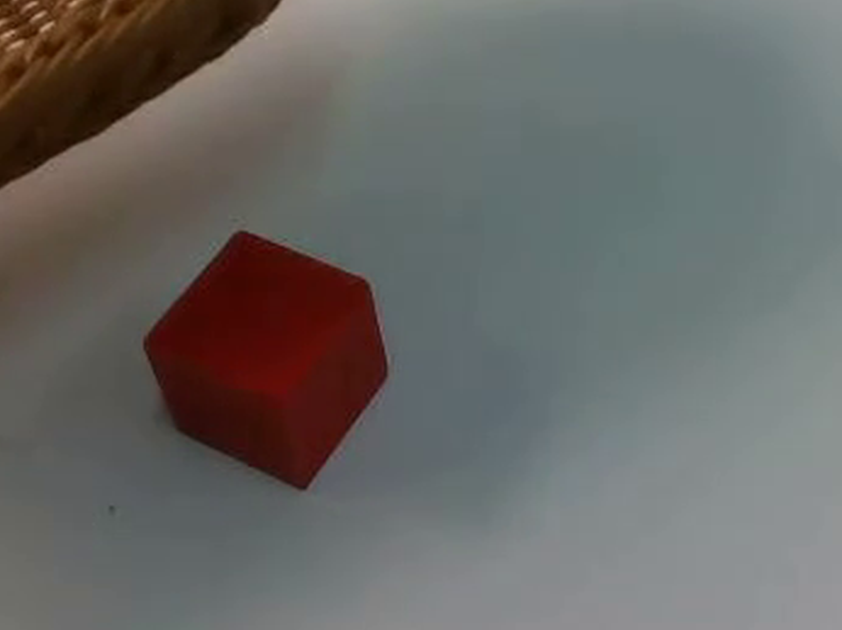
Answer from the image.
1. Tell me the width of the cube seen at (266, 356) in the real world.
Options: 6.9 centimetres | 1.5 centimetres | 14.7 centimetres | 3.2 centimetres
6.9 centimetres
